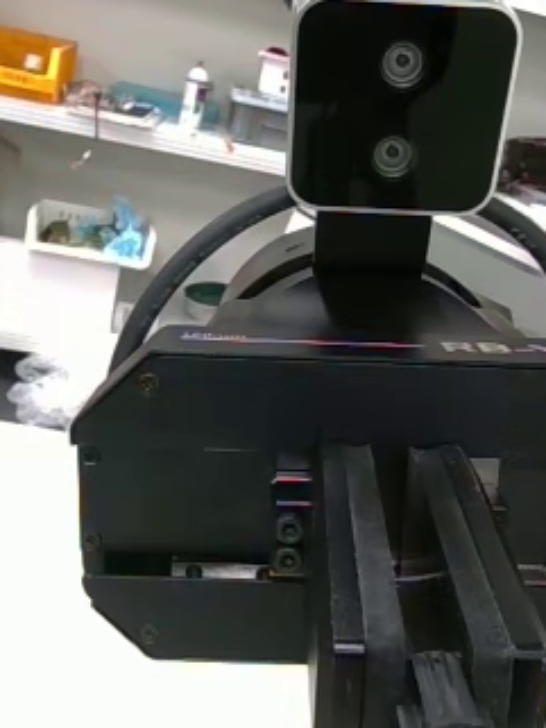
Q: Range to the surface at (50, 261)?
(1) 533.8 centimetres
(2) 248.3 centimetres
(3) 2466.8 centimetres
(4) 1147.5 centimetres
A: 2
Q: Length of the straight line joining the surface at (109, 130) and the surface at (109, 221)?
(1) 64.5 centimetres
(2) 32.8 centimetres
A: 2
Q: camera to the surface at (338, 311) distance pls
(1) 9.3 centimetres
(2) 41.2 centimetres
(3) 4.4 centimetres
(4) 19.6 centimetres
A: 4
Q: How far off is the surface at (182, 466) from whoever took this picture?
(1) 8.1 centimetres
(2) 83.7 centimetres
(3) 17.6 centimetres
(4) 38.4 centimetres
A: 3
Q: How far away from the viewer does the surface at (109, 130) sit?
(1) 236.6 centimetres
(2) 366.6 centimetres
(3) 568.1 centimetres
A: 1
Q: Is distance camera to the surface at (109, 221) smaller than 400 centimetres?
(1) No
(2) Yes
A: 2
